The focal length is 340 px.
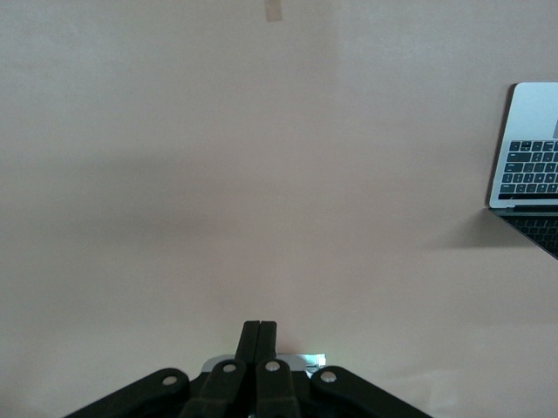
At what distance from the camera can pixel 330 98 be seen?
537 mm

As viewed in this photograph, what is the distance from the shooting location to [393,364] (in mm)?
724

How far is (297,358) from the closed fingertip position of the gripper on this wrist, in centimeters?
54.5

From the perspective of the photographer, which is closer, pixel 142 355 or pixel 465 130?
pixel 465 130

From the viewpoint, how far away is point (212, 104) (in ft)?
1.761

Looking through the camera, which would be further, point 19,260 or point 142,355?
point 142,355

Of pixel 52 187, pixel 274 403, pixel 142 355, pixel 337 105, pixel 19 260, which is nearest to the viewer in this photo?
pixel 274 403

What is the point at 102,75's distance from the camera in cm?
51.9

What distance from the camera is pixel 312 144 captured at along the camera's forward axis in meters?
0.561

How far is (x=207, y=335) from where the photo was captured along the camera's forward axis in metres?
0.690

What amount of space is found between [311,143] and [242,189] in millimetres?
141

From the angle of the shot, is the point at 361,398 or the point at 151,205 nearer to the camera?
the point at 361,398

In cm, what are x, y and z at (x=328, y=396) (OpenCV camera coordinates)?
(1.4, 5.5, 10.1)

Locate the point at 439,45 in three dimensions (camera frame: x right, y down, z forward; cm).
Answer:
(24.2, -25.6, 51.2)

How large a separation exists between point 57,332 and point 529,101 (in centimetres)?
96.3

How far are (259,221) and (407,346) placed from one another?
1.369 feet

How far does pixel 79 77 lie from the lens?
0.520m

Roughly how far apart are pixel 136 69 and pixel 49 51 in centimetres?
13.0

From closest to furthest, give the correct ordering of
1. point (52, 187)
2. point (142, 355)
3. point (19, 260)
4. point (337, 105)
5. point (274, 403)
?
point (274, 403), point (337, 105), point (52, 187), point (19, 260), point (142, 355)

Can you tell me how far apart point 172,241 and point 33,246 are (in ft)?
0.840

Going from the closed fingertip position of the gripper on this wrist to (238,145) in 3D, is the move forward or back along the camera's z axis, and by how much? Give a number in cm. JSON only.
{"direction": "forward", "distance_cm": 39.5}

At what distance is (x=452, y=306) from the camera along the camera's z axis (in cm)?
67.5

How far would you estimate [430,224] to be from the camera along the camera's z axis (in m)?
0.614

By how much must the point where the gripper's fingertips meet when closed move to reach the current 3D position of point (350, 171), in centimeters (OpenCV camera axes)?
(12.9, -13.2, 41.3)

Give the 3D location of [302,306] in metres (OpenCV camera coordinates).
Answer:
(0.040, 0.187, 0.670)

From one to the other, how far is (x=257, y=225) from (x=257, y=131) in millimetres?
166

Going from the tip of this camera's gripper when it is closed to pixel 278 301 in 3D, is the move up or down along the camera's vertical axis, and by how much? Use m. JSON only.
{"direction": "down", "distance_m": 0.113}
